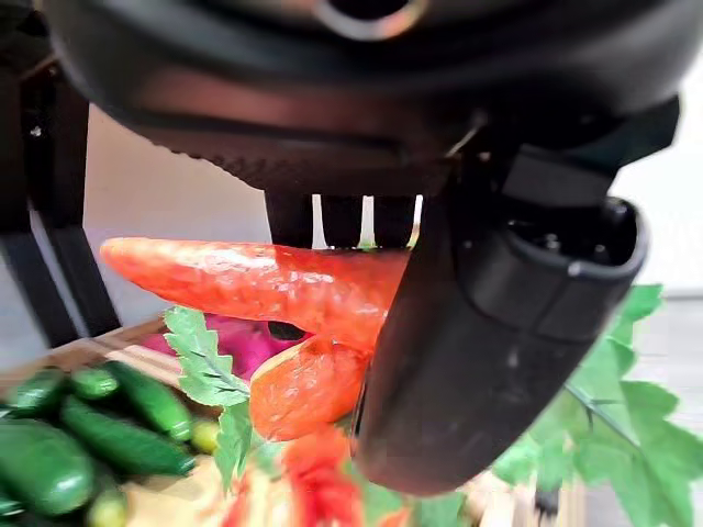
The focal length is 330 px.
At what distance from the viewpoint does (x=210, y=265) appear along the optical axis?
0.106m

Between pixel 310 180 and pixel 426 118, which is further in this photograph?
pixel 310 180

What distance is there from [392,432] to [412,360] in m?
0.022

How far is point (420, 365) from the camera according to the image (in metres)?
0.062

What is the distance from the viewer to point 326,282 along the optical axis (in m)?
0.098

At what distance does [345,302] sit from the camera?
96 millimetres

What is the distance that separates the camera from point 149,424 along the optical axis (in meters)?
0.336

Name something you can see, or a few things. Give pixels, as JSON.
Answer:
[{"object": "carrot", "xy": [253, 280]}]

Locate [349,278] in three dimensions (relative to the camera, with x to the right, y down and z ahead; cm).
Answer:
(-0.6, 0.0, 9.7)

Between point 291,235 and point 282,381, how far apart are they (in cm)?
5.3

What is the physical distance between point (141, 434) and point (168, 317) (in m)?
0.211

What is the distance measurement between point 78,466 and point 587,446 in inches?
14.35

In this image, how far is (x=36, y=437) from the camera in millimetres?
278

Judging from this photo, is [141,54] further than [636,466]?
No

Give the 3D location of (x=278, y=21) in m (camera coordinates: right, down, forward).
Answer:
(-0.011, -0.030, 0.040)

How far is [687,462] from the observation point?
15.7 centimetres

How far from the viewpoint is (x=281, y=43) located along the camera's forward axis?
0.134 feet

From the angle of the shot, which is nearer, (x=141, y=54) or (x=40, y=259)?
(x=141, y=54)
